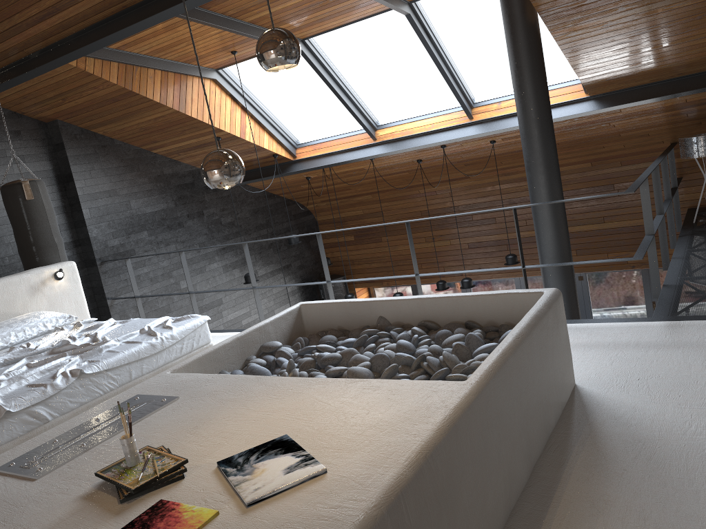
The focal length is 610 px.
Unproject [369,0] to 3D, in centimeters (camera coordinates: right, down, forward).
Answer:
(16, -247, 574)

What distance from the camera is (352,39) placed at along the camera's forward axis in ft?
21.8

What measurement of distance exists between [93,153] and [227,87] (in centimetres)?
182

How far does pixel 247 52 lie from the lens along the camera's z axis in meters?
6.84

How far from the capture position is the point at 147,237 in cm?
802

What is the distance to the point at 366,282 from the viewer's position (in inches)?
435

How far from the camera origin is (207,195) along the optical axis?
8976 mm

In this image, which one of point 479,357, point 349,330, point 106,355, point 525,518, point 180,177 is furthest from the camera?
point 180,177

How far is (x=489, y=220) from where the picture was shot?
31.4 feet

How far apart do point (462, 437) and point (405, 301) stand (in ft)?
5.88

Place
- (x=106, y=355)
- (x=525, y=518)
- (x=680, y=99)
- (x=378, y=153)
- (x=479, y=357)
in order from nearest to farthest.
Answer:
(x=525, y=518), (x=479, y=357), (x=106, y=355), (x=680, y=99), (x=378, y=153)

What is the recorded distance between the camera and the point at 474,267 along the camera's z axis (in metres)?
9.90

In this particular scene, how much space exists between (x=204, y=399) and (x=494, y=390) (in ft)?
4.20

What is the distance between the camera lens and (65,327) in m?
4.83

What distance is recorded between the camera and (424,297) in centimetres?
381

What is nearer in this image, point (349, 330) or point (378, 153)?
point (349, 330)

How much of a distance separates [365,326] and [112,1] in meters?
3.20

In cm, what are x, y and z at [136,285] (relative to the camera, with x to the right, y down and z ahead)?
(-257, 27, 728)

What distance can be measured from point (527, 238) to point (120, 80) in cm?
609

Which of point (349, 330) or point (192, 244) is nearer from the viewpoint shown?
point (349, 330)

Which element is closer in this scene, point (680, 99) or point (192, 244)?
point (680, 99)

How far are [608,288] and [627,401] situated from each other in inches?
263

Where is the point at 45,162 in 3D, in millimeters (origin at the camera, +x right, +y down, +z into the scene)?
(-3584, -1180, 7134)
